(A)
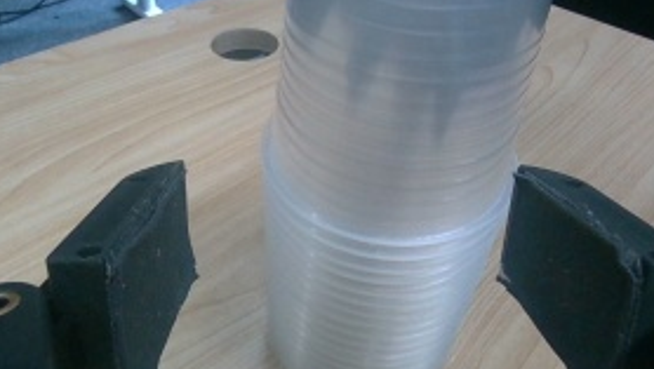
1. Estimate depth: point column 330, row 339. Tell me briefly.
That's 15.4 cm.
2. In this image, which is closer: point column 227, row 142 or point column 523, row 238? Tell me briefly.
That's point column 523, row 238.
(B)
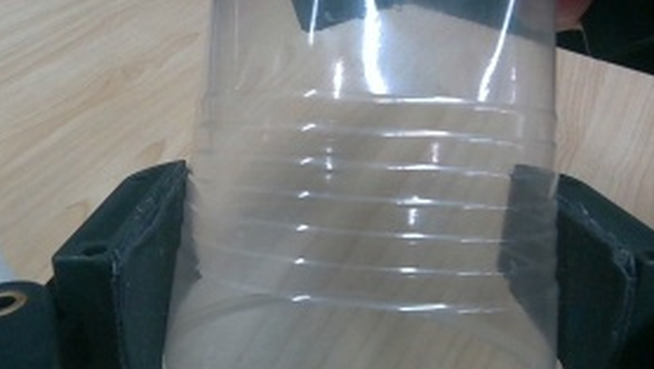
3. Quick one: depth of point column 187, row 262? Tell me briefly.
It's about 9.1 cm away.
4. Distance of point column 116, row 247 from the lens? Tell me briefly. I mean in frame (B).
I'd say 7.1 cm.
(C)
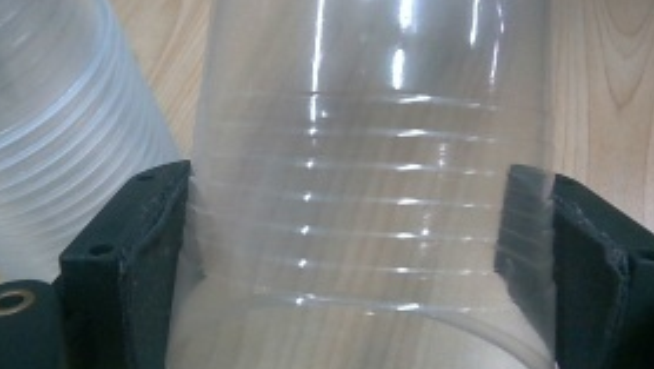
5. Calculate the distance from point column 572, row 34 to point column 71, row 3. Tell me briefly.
About 21.7 cm, straight-line.
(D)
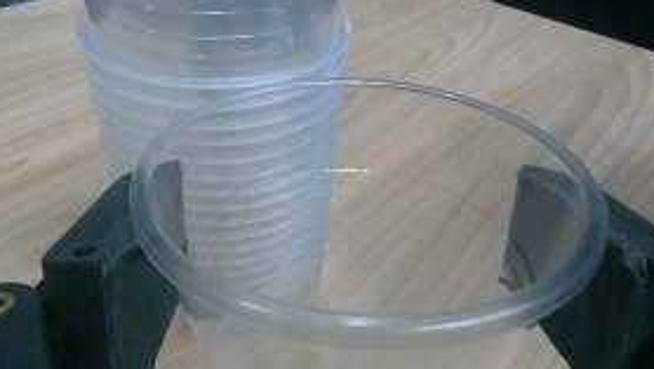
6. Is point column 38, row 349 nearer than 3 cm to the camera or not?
No.
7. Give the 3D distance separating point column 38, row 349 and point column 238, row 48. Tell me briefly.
~7.2 cm
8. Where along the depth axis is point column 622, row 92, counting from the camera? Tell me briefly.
33.6 cm.
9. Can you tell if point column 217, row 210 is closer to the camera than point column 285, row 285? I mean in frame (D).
Yes.
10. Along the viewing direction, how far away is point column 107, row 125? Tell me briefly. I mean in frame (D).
Depth: 12.6 cm.
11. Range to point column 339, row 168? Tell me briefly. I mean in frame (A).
Looks like 11.6 cm.
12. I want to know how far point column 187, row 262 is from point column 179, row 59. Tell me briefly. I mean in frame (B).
24.6 cm or so.
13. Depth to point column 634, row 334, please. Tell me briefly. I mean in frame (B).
It's about 7.2 cm away.
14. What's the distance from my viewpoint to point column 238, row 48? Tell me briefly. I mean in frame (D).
Its depth is about 10.9 cm.
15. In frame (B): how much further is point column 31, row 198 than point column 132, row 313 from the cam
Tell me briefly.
Around 14.6 cm, I think.
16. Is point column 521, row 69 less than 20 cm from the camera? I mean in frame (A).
Yes.
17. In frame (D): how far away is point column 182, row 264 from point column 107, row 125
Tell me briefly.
Looks like 7.2 cm.
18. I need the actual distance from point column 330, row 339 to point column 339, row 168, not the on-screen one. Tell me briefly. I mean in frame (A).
Roughly 6.3 cm in a straight line.
